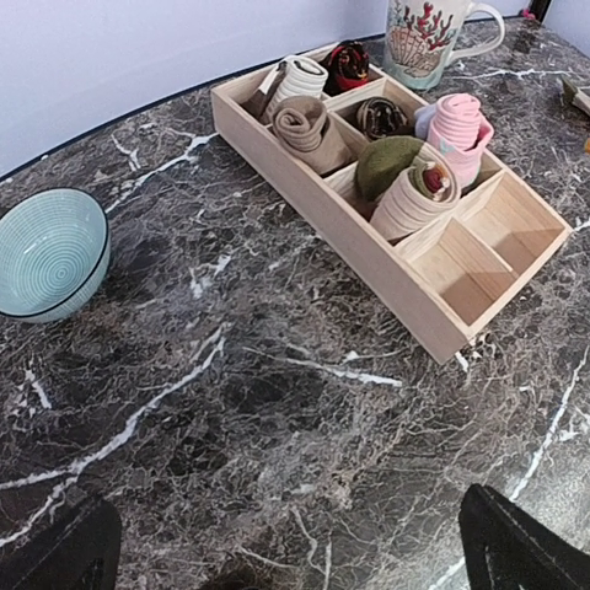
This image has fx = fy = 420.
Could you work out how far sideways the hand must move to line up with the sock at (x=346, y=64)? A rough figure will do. 5 centimeters to the right
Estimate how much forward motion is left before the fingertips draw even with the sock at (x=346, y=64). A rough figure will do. 34 centimeters
